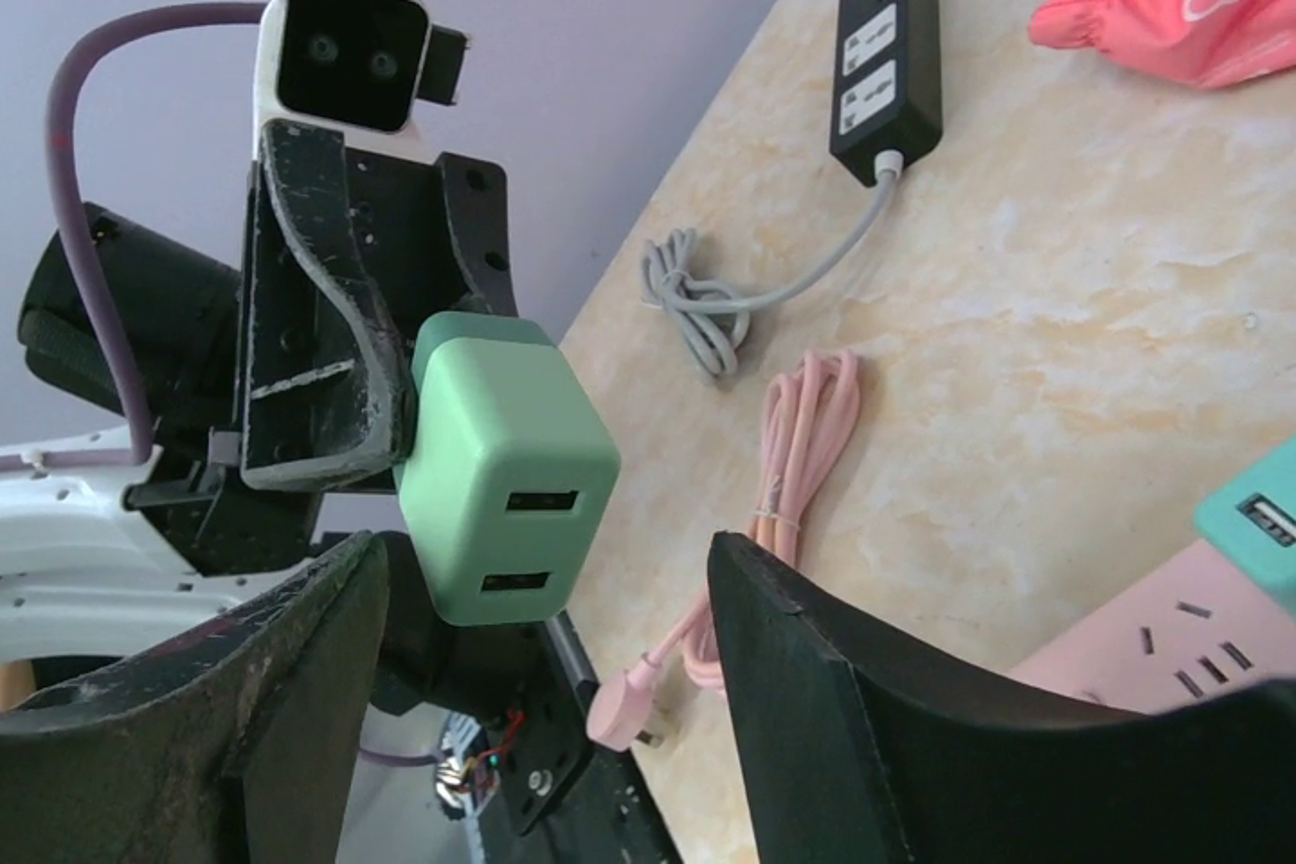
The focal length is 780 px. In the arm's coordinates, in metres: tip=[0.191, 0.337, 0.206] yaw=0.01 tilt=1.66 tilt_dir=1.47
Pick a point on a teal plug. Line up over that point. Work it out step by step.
Teal plug: at (508, 472)
Spot straight below the gripper: (553, 544)
Gap right in the picture ≈ 0.021 m, after correcting for the viewing angle (in raw pixels, the point is left of the landing spot)
Gap up in the picture ≈ -0.012 m, after correcting for the viewing angle (in raw pixels, the point is above the landing spot)
Picture right, in the arm's axes = (cos(yaw), sin(yaw)) = (cos(0.01), sin(0.01)) = (1.000, 0.010)
Picture up, in the arm's axes = (-sin(yaw), cos(yaw)) = (-0.010, 1.000)
Move = gap right · picture right + gap up · picture up = 0.021 · (1.000, 0.010) + (-0.012) · (-0.010, 1.000) = (0.021, -0.012) m
New position = tip + move = (0.191, 0.337) + (0.021, -0.012) = (0.212, 0.325) m
Length of the move = √(0.021² + (-0.012)²) = 0.024 m
Lined up to begin with (within 0.02 m)? 0.024 ≥ 0.02, so no
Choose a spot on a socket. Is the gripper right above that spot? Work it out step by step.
Socket: at (1192, 634)
Spot straight below the gripper: (553, 544)
Gap right in the picture ≈ 0.059 m
Gap up in the picture ≈ 0.016 m, after correcting for the viewing angle (in raw pixels, the point is below the landing spot)
Picture right, in the arm's axes = (cos(yaw), sin(yaw)) = (cos(0.01), sin(0.01)) = (1.000, 0.010)
Picture up, in the arm's axes = (-sin(yaw), cos(yaw)) = (-0.010, 1.000)
Move = gap right · picture right + gap up · picture up = 0.059 · (1.000, 0.010) + 0.016 · (-0.010, 1.000) = (0.059, 0.017) m
New position = tip + move = (0.191, 0.337) + (0.059, 0.017) = (0.250, 0.354) m
Length of the move = √(0.059² + 0.017²) = 0.061 m
Lined up (within 0.02 m)? 0.061 ≥ 0.02, so no
